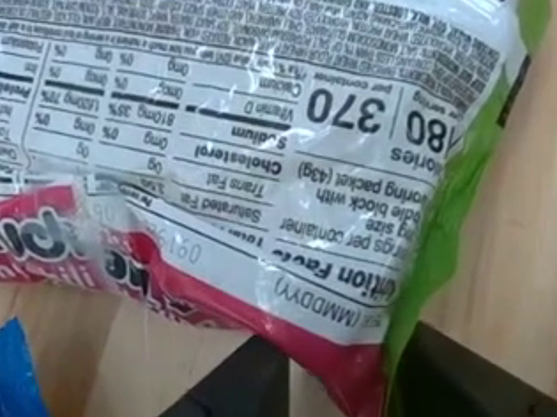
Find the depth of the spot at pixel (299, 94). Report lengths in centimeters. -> 9.6 centimeters or so.
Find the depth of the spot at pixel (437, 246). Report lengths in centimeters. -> 9.9 centimeters or so.
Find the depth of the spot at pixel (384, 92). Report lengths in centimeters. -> 9.4 centimeters or so.
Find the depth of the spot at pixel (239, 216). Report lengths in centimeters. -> 9.5 centimeters or so.
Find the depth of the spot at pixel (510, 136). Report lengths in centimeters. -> 12.6 centimeters or so.
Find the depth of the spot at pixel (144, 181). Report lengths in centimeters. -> 10.1 centimeters or so.
